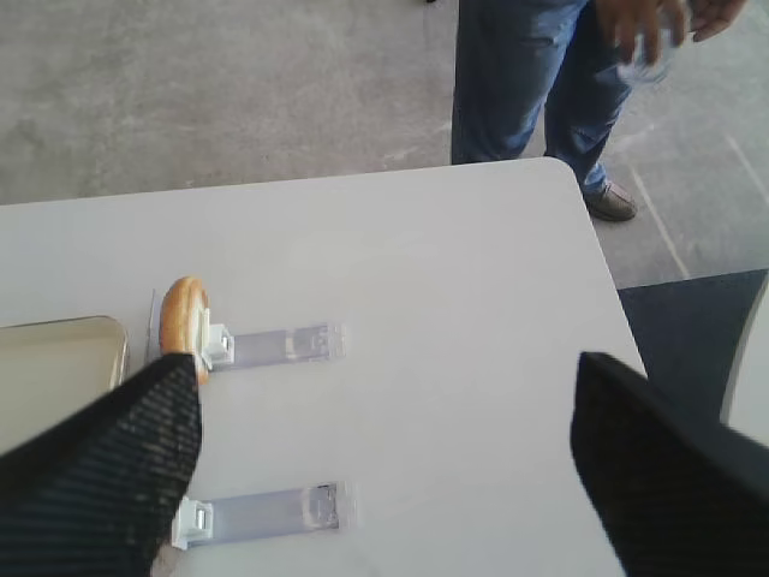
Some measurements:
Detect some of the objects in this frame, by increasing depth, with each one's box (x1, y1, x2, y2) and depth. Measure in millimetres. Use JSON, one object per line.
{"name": "bread roll", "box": [160, 276, 209, 385], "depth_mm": 478}
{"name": "clear plastic tube", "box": [190, 482, 359, 547], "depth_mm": 486}
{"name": "beige tray", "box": [0, 316, 127, 453], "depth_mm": 550}

